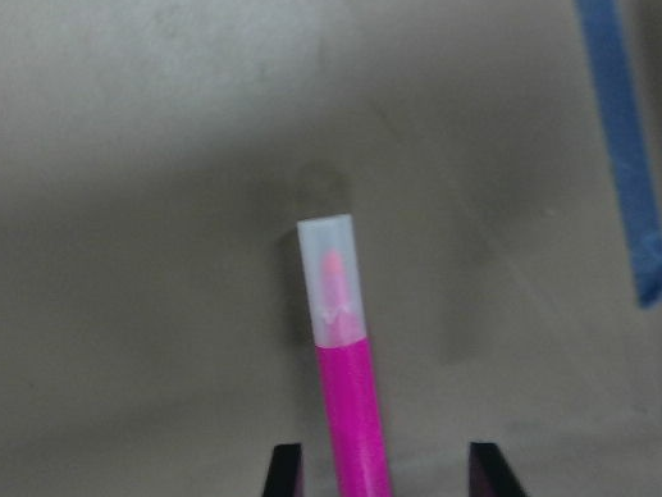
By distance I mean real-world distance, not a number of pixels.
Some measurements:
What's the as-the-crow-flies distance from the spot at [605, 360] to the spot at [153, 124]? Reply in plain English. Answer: 149 millimeters
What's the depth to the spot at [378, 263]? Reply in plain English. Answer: 175 millimeters or so.
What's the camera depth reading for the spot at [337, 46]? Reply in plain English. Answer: Its depth is about 167 millimeters.
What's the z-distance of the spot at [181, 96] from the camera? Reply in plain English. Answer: That's 173 millimeters.
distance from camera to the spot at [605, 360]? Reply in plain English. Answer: Roughly 172 millimeters from the viewpoint.
